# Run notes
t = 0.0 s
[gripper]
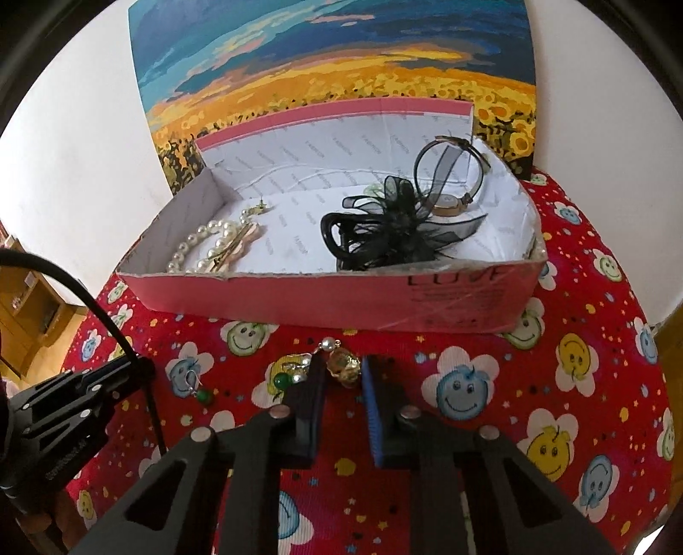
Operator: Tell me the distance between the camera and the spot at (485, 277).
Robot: The camera is separated from the spot at (485, 277) by 9.3 cm.
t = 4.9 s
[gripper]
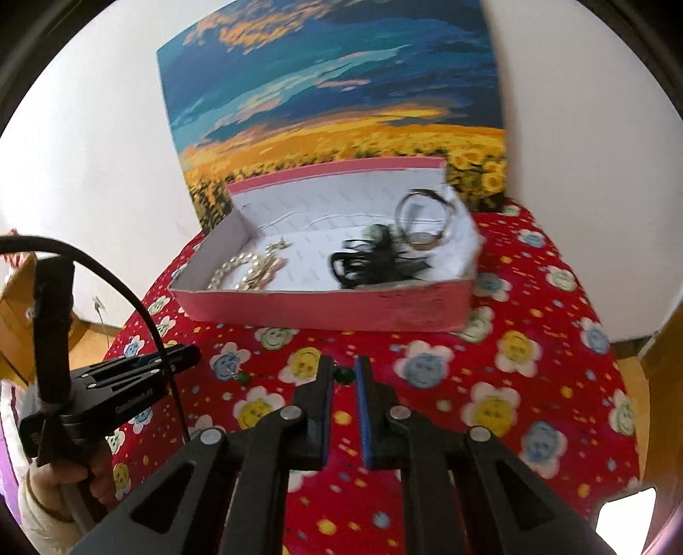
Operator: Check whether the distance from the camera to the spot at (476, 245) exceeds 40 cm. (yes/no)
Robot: no
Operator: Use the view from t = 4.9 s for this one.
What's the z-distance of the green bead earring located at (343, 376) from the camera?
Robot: The distance between the lens and the green bead earring located at (343, 376) is 12.2 cm.
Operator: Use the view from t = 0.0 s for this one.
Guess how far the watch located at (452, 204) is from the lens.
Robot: The scene depth at the watch located at (452, 204) is 18.7 cm.
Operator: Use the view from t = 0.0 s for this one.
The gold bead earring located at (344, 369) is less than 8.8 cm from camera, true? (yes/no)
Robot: no
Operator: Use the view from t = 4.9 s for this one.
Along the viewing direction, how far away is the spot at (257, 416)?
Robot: The spot at (257, 416) lies at roughly 16.7 cm from the camera.
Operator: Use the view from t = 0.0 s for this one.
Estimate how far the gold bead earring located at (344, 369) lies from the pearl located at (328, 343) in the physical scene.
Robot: The segment joining the pearl located at (328, 343) and the gold bead earring located at (344, 369) has a length of 1.8 cm.
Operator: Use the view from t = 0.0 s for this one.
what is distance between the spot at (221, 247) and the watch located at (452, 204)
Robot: The 3D distance between the spot at (221, 247) and the watch located at (452, 204) comes to 19.2 cm.
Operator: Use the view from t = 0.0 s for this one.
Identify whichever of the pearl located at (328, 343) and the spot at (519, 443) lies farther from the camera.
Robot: Checking the pearl located at (328, 343) against the spot at (519, 443), the farther from the camera turns out to be the pearl located at (328, 343).
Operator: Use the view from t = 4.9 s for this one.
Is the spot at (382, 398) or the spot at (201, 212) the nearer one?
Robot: Comparing how far the spot at (382, 398) and the spot at (201, 212) are from the camera, the nearer is the spot at (382, 398).
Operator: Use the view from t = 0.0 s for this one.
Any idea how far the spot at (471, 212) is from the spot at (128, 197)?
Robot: The spot at (128, 197) lies at a distance from the spot at (471, 212) of about 63.5 cm.
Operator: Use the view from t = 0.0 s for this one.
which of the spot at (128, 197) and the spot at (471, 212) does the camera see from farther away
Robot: Of the spot at (128, 197) and the spot at (471, 212), the more distant from the viewpoint is the spot at (128, 197).
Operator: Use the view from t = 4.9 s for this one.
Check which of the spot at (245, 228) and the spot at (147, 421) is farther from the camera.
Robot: Of the pair the spot at (245, 228) and the spot at (147, 421), the one farther out is the spot at (245, 228).
